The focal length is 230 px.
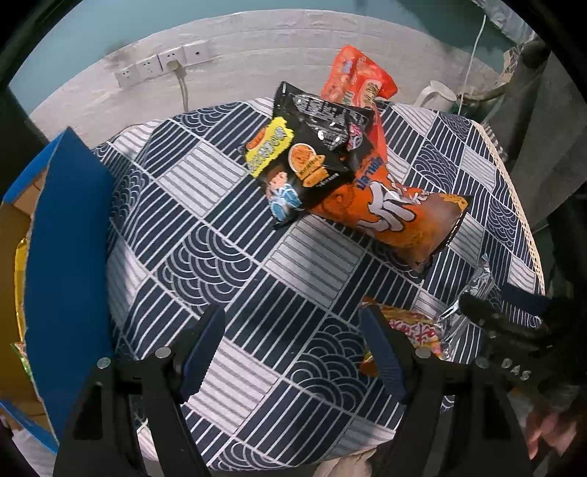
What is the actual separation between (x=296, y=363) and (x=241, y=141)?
0.235 metres

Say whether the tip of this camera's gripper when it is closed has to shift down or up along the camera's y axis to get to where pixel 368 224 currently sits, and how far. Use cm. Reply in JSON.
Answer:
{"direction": "up", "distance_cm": 5.4}

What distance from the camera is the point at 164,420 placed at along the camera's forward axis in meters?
0.042

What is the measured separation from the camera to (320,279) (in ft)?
0.674

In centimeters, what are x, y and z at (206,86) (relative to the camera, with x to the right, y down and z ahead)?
(-29.5, -55.2, 58.7)

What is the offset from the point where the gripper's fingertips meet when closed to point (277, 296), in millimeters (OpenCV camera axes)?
(-13, 8, 65)

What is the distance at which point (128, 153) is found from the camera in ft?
0.739

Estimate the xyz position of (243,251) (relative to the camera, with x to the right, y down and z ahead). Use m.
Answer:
(-0.045, 0.004, 0.203)

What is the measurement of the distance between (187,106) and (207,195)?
70.2 centimetres

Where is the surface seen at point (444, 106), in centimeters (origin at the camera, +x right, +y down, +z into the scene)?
(55.5, -51.4, 55.8)

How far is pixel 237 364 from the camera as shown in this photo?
167 mm

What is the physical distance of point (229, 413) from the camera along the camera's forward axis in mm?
147

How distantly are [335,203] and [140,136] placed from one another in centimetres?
27.3

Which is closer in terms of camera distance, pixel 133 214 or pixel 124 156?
pixel 133 214

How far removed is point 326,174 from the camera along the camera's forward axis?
0.167 meters

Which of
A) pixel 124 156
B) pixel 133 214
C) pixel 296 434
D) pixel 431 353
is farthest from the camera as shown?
pixel 124 156

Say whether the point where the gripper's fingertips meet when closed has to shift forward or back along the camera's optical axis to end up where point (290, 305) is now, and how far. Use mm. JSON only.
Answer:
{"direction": "forward", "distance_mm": 64}

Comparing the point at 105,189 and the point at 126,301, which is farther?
the point at 105,189

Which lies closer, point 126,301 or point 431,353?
point 431,353

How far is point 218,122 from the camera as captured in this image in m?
0.228

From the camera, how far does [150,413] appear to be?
0.042 metres

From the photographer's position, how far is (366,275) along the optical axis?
0.694 feet

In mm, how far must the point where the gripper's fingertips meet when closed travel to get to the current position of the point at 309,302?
70

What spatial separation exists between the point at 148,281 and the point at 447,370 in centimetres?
22.1

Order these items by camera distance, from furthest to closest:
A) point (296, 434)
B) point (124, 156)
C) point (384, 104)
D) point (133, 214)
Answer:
point (384, 104), point (124, 156), point (133, 214), point (296, 434)

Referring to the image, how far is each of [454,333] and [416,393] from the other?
0.593 feet

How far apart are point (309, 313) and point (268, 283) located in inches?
1.78
